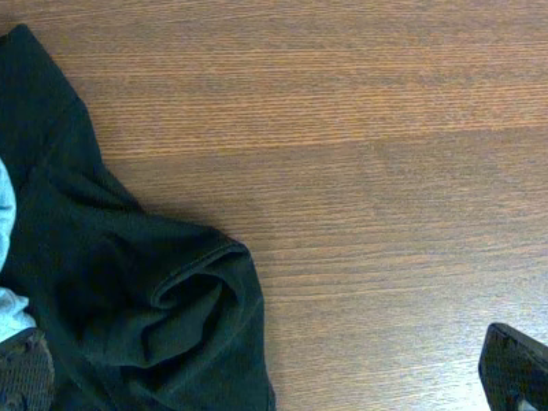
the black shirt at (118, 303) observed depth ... 26.4 cm.
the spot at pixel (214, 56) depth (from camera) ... 29.7 cm.
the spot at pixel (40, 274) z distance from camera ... 26.4 cm.
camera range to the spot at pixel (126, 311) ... 25.3 cm.
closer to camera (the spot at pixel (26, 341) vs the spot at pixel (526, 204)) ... The spot at pixel (26, 341).
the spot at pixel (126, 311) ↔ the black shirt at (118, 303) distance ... 1.5 cm.
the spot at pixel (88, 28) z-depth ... 28.9 cm.
